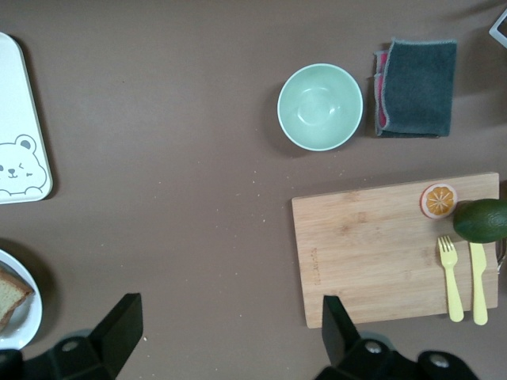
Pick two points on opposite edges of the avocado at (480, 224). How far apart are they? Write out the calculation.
Real size: about 6.3 cm
Opposite edges: (480, 199), (480, 242)
Apparent size = 242 - 199 = 43 px
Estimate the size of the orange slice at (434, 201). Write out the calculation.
Real size: about 5.8 cm
Opposite edges: (421, 201), (457, 201)
Apparent size = 457 - 421 = 36 px
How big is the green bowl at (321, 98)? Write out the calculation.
Real size: about 12.1 cm
Opposite edges: (320, 63), (320, 150)
Apparent size = 150 - 63 = 87 px
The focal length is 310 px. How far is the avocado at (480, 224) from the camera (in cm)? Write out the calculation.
Depth = focal length * real size / apparent size = 310 * 6.3 / 43 = 45.4 cm
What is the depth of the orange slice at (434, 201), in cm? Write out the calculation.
Depth = focal length * real size / apparent size = 310 * 5.8 / 36 = 49.9 cm
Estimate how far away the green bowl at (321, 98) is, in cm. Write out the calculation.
Depth = focal length * real size / apparent size = 310 * 12.1 / 87 = 43.1 cm
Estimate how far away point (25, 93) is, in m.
0.489
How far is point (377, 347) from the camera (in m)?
0.103
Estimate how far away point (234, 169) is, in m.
0.506
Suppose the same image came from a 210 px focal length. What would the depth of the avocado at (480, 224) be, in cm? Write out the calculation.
Depth = focal length * real size / apparent size = 210 * 6.3 / 43 = 30.8 cm
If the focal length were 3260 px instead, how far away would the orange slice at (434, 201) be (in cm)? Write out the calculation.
Depth = focal length * real size / apparent size = 3260 * 5.8 / 36 = 525.2 cm
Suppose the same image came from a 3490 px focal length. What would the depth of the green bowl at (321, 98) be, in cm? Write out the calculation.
Depth = focal length * real size / apparent size = 3490 * 12.1 / 87 = 485.4 cm
